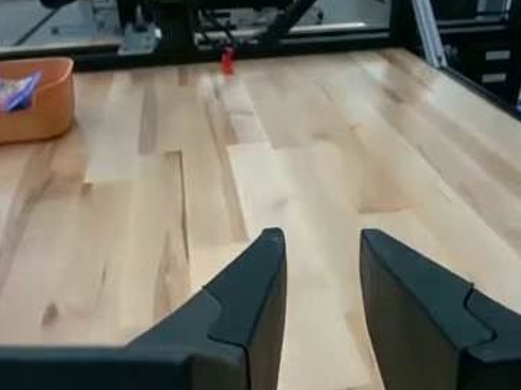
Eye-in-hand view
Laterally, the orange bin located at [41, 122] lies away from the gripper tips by 25 centimeters to the left.
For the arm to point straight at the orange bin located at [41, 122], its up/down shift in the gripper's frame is 6 centimeters down.
